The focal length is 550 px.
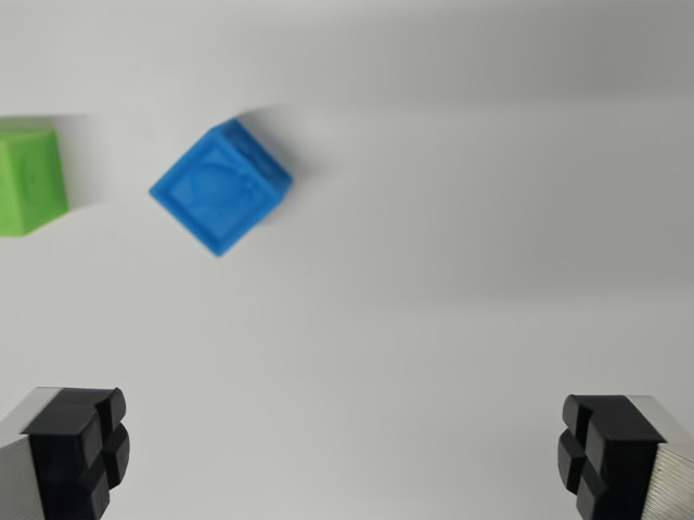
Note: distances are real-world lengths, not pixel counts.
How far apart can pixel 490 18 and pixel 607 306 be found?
0.206 metres

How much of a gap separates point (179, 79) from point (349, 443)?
0.935 feet

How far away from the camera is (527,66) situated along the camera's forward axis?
13.00 inches

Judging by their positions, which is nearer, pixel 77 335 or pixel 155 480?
pixel 77 335

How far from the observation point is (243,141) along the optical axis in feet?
1.059

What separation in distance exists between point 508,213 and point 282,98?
0.162m

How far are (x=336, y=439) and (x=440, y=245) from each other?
0.173m

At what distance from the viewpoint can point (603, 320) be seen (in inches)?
15.17

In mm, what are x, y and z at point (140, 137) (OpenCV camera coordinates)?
(-136, -79, 349)

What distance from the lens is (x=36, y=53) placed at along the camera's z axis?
1.091ft

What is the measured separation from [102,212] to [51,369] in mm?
131

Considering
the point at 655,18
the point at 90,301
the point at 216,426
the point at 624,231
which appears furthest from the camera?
the point at 216,426

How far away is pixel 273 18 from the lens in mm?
324

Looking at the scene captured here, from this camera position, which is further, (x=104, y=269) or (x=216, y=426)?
(x=216, y=426)

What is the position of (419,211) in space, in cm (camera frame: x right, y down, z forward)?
(4.2, -3.3, 36.1)

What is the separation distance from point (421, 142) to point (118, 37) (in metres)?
0.192

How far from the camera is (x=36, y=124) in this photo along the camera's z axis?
0.347 meters

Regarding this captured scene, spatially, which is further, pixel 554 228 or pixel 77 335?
pixel 77 335

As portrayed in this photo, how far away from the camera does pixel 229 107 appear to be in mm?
341

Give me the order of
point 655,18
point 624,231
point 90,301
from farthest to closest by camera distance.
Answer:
point 90,301, point 624,231, point 655,18

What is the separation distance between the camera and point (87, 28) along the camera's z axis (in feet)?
1.074

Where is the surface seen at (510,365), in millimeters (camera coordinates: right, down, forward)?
(112, 75, 398)

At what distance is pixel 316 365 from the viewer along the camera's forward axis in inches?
15.79
